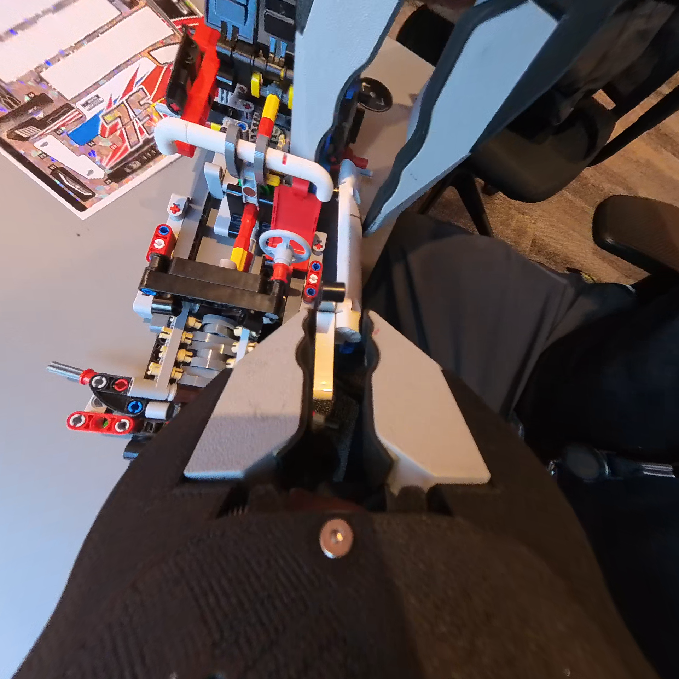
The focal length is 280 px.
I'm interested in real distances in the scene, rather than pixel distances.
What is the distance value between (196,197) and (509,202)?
1.41 m

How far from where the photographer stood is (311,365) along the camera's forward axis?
12.0 centimetres

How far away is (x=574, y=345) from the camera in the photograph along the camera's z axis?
295 mm

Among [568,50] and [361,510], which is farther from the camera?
[361,510]

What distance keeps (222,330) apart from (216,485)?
0.266 feet

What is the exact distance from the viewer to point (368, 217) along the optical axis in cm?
16.2

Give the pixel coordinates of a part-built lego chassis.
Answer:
[235,235]

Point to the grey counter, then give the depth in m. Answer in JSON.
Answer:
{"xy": [55, 294], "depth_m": 0.147}

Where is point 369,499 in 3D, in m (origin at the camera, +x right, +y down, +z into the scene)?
(0.017, 0.089, 0.158)

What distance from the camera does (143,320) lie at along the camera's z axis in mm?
154

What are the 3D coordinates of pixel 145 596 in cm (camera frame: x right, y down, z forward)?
(-2.9, 3.9, 4.3)

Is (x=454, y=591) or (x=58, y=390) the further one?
(x=58, y=390)

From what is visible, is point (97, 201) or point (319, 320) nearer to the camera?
point (319, 320)

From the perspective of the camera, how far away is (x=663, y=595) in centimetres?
17.8

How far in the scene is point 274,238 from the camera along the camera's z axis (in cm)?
14.2

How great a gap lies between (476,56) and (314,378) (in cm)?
13.1

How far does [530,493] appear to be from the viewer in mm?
60

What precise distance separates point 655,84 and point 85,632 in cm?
120.9

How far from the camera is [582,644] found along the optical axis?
0.129 feet
